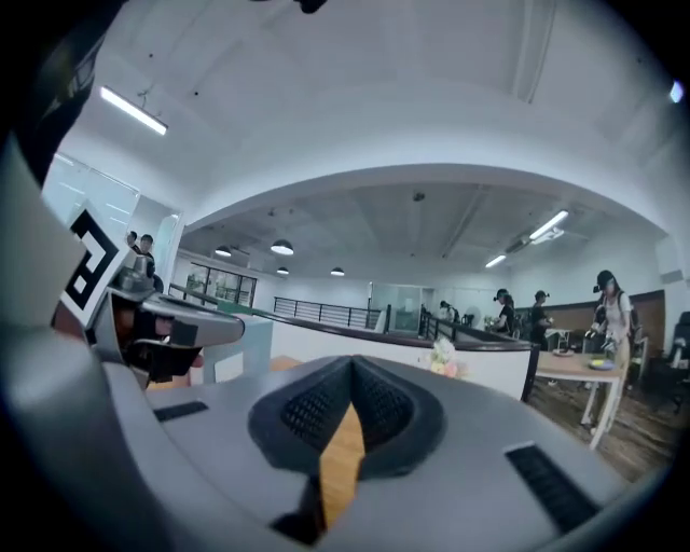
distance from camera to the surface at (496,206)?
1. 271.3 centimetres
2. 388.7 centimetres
1.

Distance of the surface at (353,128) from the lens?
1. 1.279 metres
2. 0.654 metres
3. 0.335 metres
1.

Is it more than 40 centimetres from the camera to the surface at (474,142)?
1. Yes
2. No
1.

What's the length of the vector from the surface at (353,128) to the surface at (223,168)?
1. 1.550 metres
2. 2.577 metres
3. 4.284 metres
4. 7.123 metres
2.

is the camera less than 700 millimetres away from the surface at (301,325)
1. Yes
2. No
2.

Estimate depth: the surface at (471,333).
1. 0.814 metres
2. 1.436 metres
2.

